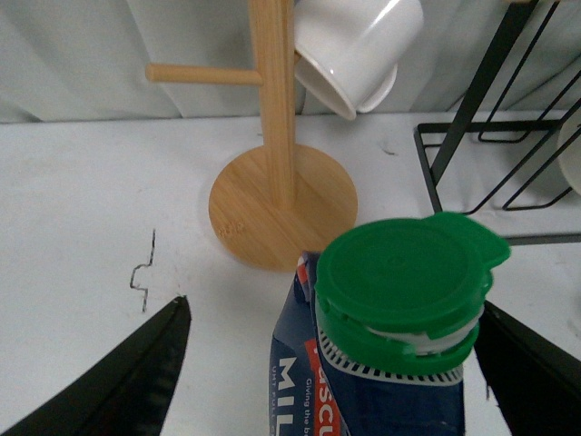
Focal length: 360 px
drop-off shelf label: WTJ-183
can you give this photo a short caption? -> gripper reaching for a carton by a mug stand
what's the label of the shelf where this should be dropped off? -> the drop-off shelf label is WTJ-183.
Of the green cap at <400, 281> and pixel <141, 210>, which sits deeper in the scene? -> Of the two, the green cap at <400, 281> and pixel <141, 210>, the farther is pixel <141, 210>.
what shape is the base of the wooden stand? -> round, like a disc
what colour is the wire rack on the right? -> black
